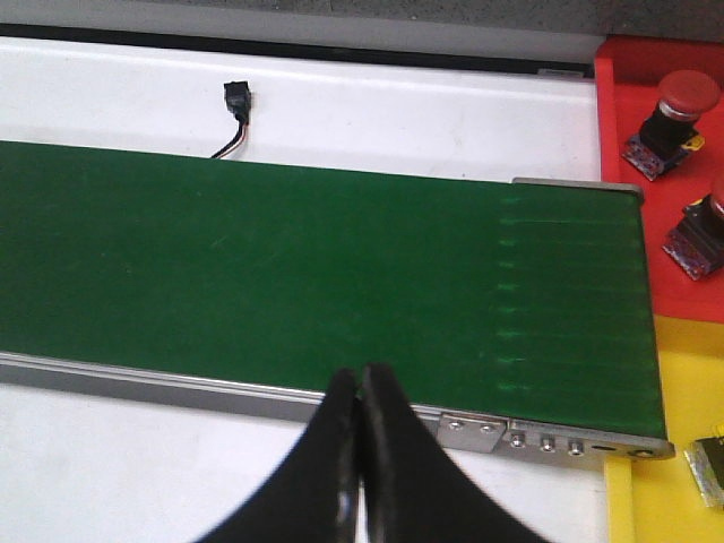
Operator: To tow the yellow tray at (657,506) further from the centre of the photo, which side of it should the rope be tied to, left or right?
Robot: right
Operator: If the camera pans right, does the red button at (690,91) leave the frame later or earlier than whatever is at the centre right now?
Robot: later
